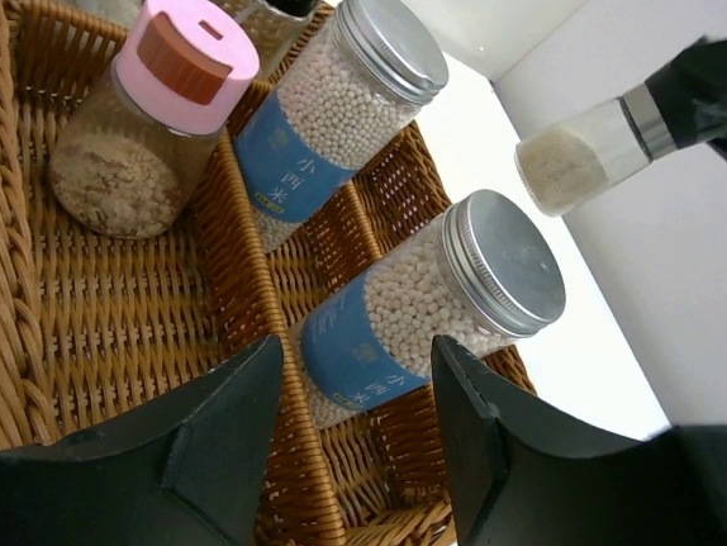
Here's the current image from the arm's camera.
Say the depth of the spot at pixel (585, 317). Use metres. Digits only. 0.630
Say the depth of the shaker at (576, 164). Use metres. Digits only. 0.316
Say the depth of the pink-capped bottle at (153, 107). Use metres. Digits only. 0.198
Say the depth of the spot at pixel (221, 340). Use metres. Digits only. 0.255
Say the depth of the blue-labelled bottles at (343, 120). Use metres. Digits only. 0.225
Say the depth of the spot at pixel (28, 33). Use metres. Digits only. 0.227
